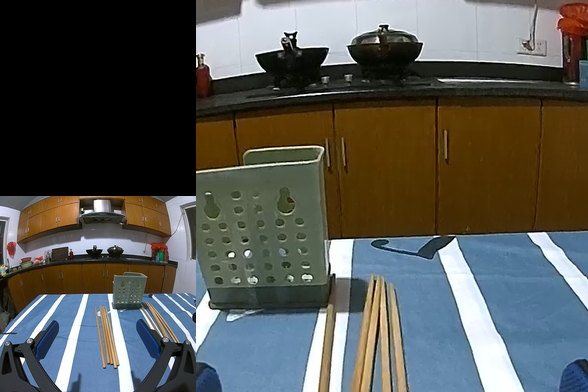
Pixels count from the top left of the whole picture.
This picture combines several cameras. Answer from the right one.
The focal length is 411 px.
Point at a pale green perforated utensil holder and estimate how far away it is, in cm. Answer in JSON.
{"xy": [260, 228], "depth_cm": 35.2}
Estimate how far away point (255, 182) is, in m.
0.329
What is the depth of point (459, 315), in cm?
37.2
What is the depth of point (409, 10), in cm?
175.5
